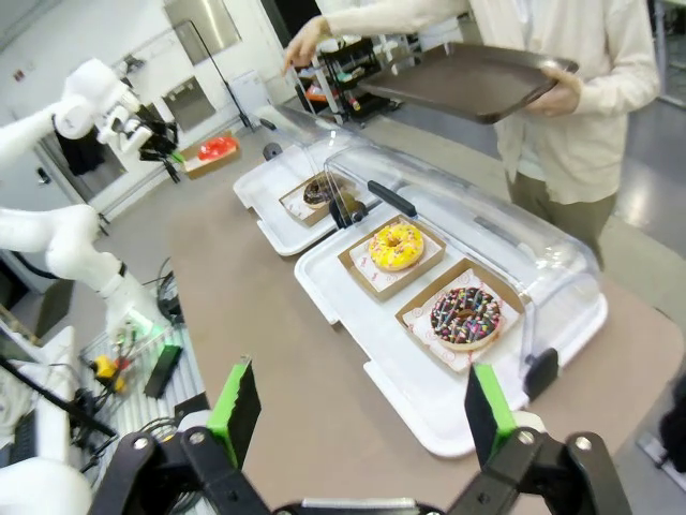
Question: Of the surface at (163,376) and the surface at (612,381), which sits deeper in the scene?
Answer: the surface at (163,376)

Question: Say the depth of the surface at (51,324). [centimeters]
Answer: 276.9 centimeters

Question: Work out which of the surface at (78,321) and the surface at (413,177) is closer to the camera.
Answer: the surface at (413,177)

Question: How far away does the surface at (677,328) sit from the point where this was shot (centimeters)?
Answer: 37.4 centimeters

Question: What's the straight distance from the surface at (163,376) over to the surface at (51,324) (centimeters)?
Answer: 290.0 centimeters

